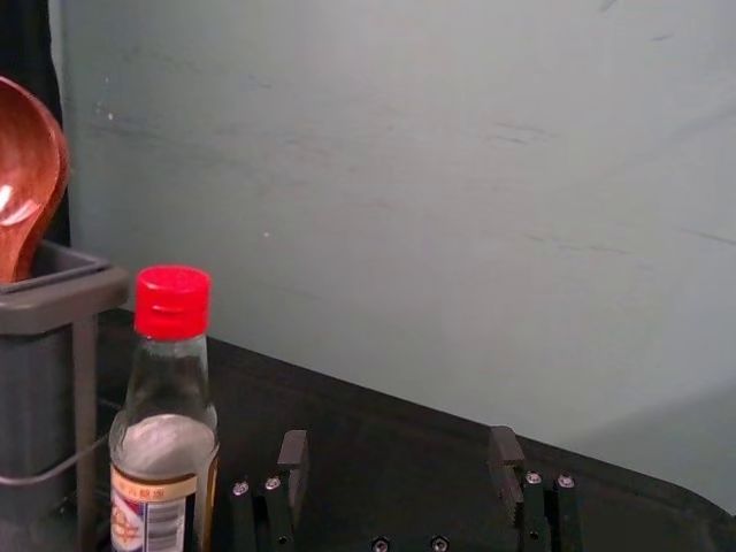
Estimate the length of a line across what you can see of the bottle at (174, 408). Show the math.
Physical span ≈ 3.8 cm
Endpoints: (124, 408), (214, 408)
Apparent span = 214 - 124 = 90 px
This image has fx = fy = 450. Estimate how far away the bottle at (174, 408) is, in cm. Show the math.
Depth = focal length * physical span / apparent span = 450 * 3.8 / 90 = 19.0 cm
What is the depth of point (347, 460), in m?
0.355
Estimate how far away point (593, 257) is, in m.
0.663
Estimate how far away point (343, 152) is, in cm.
71.7
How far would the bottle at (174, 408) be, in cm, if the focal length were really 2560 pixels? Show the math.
Depth = focal length * physical span / apparent span = 2560 * 3.8 / 90 = 108.1 cm
